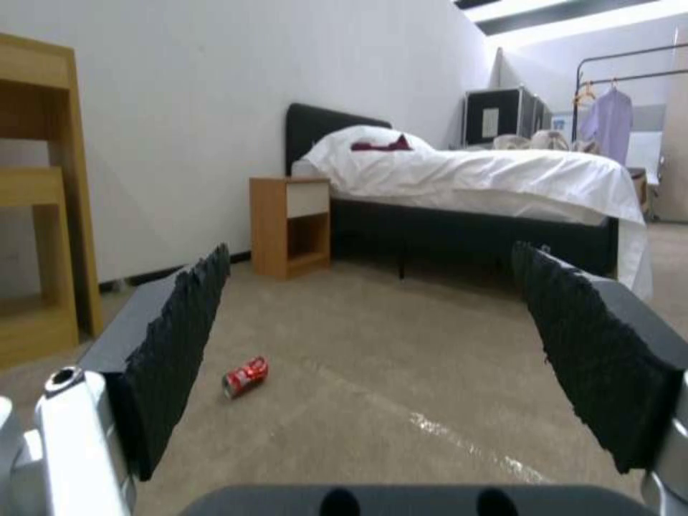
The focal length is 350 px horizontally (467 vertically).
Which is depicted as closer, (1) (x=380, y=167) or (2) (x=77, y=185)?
(2) (x=77, y=185)

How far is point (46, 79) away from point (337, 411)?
4.234 ft

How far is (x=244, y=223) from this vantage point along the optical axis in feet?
8.028

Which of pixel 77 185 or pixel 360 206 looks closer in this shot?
pixel 77 185

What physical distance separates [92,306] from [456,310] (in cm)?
155.0

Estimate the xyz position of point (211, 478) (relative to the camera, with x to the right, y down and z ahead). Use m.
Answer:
(-0.291, 0.360, 0.775)

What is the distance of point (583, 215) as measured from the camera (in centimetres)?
150.8

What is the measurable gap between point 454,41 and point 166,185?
425.0cm

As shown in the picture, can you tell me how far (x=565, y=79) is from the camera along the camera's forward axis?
18.112 ft

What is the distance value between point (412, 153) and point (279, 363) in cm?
129.9

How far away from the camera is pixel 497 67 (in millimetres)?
6187

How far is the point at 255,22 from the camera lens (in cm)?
235.9

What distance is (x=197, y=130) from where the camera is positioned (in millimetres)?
2129

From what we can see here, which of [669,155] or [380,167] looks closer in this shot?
[380,167]

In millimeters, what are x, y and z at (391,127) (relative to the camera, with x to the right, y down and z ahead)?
(525, -1095, 3806)

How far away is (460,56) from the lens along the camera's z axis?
5.015 metres

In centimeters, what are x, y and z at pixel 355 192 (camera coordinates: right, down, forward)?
(8.1, -33.5, 226.9)

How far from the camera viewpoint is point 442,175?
190.5 cm

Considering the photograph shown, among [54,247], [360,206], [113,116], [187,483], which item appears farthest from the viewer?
[360,206]

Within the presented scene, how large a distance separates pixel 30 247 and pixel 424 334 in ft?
5.725

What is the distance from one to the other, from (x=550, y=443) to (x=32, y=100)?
6.515 ft

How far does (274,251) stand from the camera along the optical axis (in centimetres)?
210.0

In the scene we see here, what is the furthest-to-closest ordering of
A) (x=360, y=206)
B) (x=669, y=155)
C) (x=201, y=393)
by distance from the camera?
(x=669, y=155) → (x=360, y=206) → (x=201, y=393)
